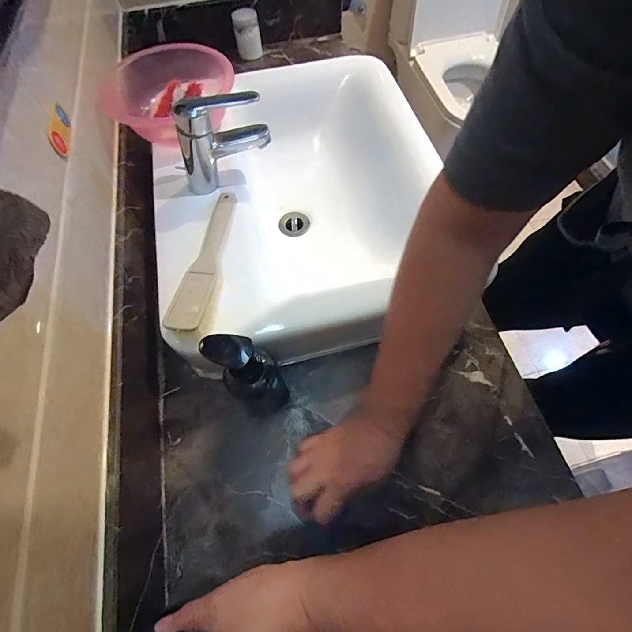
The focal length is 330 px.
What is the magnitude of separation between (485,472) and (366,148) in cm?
58.9

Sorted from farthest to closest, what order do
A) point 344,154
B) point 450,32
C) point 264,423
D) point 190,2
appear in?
point 450,32
point 190,2
point 344,154
point 264,423

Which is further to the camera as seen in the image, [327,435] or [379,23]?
[379,23]

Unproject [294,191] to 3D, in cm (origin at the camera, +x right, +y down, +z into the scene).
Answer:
(-4.2, -24.3, 65.0)

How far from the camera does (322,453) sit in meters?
0.377

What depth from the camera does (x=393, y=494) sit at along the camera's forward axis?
1.341 ft

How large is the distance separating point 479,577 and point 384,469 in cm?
14.8

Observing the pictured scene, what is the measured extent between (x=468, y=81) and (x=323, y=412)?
1441 mm

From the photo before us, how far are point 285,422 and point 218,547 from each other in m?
0.158

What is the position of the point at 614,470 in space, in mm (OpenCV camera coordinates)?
(884, 458, 990)

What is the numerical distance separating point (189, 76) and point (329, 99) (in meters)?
0.249

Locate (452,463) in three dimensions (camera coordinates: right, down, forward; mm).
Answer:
(173, 188, 426)

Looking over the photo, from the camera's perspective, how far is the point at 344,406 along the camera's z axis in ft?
1.515

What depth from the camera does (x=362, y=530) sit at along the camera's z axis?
390 millimetres

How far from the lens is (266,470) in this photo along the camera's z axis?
0.422m

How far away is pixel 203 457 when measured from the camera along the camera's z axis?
43.3cm

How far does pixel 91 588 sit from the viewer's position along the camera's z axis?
0.937ft

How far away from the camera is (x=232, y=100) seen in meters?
0.407

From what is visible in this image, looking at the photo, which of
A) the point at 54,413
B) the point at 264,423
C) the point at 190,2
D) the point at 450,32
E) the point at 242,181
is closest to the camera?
the point at 54,413

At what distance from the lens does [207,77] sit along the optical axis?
585 millimetres

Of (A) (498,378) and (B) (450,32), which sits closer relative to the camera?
(A) (498,378)

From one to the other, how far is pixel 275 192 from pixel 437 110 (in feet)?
3.515

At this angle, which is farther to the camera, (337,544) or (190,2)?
(190,2)
